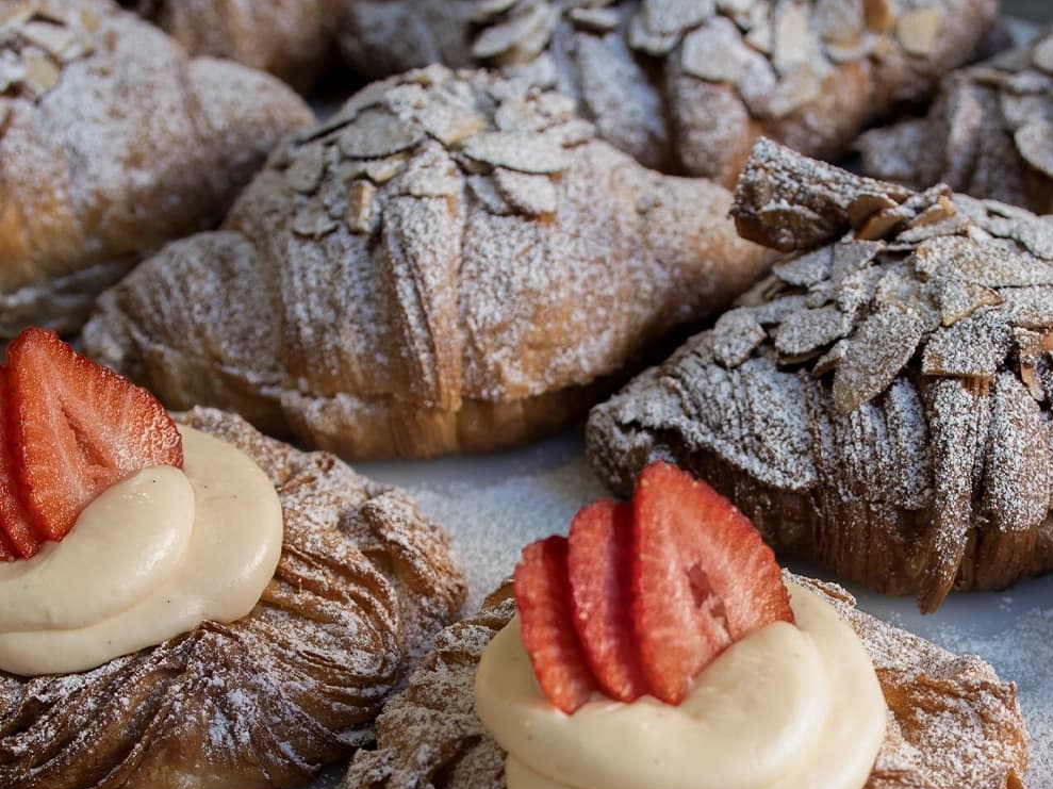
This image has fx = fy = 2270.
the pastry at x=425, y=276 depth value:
17.8 inches.
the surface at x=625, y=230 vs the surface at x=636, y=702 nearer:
The surface at x=636, y=702.
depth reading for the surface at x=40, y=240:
19.8 inches.
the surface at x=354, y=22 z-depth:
22.1 inches.
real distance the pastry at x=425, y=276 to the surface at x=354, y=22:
5.5 inches.
